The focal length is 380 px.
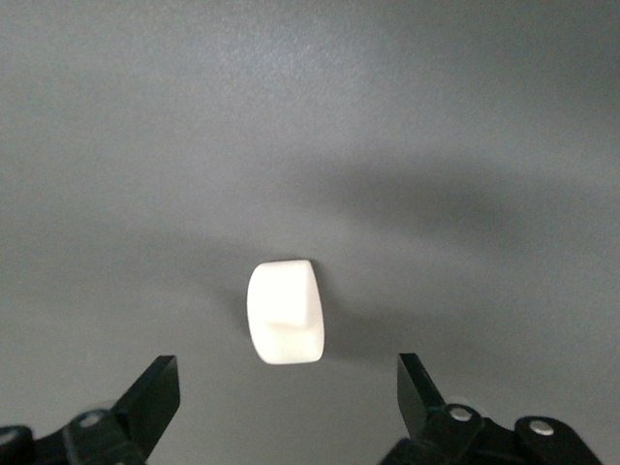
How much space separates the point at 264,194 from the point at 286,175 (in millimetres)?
17

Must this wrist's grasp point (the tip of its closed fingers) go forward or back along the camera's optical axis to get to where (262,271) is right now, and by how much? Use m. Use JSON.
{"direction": "forward", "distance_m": 0.056}

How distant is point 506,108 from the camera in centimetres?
19.2

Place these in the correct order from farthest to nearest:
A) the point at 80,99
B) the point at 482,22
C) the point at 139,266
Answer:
the point at 139,266
the point at 80,99
the point at 482,22

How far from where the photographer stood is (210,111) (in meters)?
0.21

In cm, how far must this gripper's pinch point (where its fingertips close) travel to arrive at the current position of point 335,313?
8.2

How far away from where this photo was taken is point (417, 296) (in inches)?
9.06

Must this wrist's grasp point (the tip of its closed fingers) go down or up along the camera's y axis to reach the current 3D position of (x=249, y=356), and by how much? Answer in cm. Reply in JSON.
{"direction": "down", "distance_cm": 2.1}

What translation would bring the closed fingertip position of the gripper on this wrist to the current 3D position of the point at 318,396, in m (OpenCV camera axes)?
(0.014, 0.050, 0.098)

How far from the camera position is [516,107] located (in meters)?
0.19

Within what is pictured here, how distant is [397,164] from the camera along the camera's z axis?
207mm

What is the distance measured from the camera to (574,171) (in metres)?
0.20

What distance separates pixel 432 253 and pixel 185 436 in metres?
0.23

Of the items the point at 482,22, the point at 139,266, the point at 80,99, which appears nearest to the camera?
the point at 482,22

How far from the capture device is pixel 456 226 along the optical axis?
0.21 meters

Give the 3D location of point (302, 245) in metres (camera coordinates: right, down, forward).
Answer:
(-0.006, 0.005, 0.229)

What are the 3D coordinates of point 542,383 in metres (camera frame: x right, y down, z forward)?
(0.147, 0.094, 0.238)

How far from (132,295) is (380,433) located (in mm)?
198

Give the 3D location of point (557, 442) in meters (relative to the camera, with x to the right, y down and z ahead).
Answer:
(0.061, 0.051, 0.092)

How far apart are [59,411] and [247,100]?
0.939ft

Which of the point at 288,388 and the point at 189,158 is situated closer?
the point at 189,158

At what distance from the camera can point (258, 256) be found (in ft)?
0.77

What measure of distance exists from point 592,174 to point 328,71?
0.15 meters

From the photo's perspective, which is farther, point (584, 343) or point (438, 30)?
point (584, 343)

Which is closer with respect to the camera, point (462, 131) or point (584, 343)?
point (462, 131)

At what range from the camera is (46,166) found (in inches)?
9.15

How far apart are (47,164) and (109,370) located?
153mm
